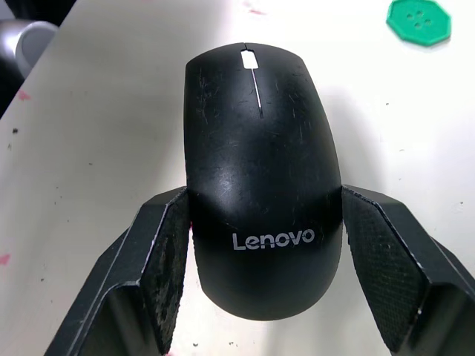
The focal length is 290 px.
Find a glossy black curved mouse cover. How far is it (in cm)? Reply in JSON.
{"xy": [263, 172], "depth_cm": 9.5}
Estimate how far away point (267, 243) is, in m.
0.089
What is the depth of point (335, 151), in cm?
11.8
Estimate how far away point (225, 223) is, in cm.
9.2
